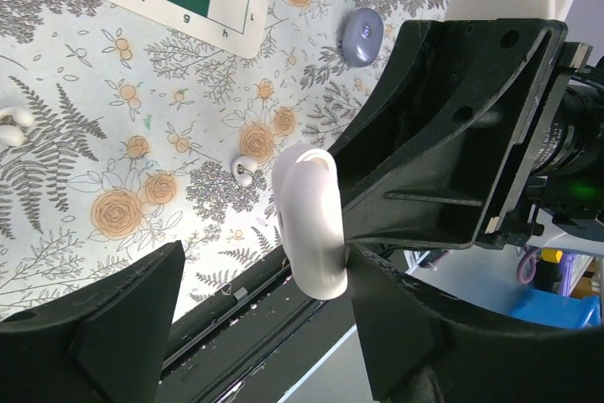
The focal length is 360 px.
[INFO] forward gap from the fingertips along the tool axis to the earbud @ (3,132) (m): 0.108
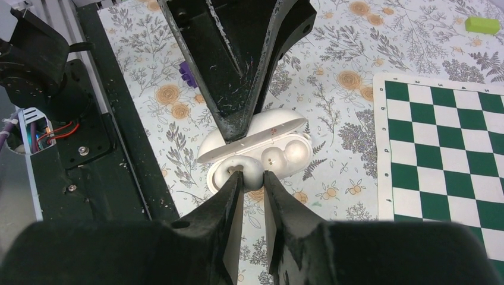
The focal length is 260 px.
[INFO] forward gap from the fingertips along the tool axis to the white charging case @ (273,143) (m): 0.019
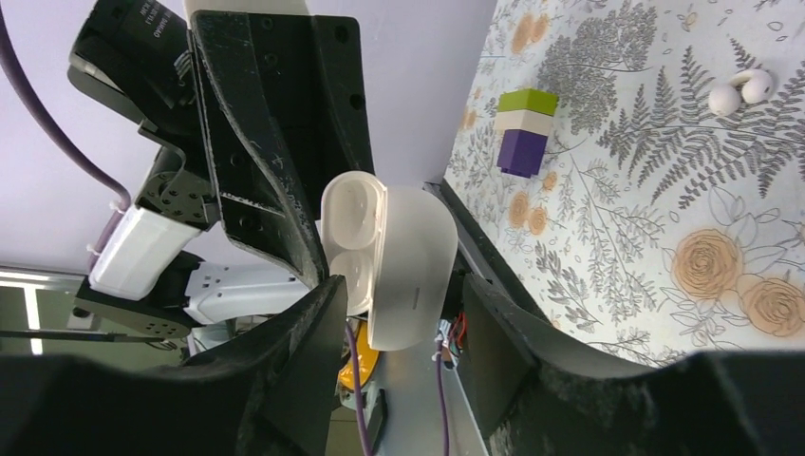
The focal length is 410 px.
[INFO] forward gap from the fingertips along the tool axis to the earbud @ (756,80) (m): 0.111
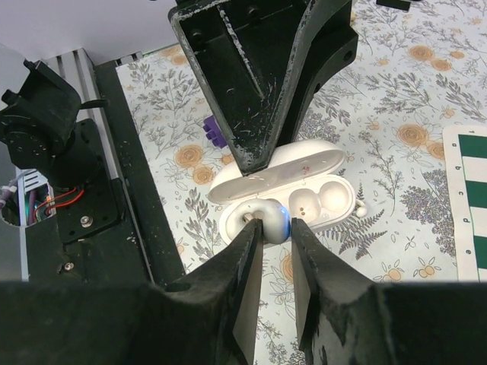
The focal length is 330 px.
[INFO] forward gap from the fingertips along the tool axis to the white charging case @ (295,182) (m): 0.018
